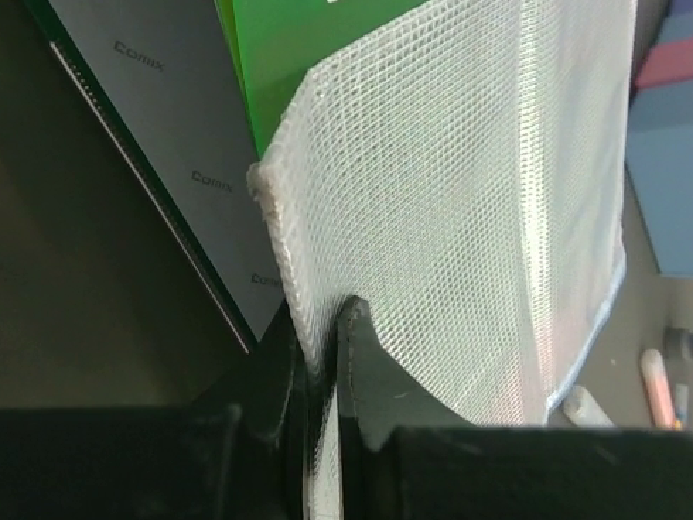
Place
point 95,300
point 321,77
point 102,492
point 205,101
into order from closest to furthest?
point 102,492 → point 321,77 → point 95,300 → point 205,101

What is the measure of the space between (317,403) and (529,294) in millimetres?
148

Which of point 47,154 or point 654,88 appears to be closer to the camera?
point 47,154

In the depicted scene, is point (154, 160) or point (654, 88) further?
point (654, 88)

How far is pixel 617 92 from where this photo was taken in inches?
11.32

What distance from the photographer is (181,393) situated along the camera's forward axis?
0.17m

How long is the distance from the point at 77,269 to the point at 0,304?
0.02 meters

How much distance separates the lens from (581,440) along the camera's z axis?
3.4cm

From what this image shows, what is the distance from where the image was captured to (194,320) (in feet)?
0.57

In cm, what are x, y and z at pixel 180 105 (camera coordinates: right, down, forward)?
(-5.0, -4.7, 16.3)

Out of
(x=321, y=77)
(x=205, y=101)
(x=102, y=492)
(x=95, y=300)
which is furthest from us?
(x=205, y=101)

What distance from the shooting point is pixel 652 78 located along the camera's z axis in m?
0.49

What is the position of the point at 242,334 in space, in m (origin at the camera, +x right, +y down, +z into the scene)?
(-0.035, 0.025, 0.188)

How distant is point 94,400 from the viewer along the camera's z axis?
0.15 metres

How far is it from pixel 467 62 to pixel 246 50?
83 mm

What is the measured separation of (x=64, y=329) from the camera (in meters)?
0.14

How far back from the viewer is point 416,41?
5.18 inches

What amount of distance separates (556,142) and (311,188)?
153mm

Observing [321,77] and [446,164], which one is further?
[446,164]

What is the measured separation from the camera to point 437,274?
16.6 centimetres

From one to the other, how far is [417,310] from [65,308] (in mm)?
97

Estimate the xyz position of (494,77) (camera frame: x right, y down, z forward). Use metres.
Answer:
(0.045, -0.056, 0.169)

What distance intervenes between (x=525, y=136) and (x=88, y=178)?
0.15 metres
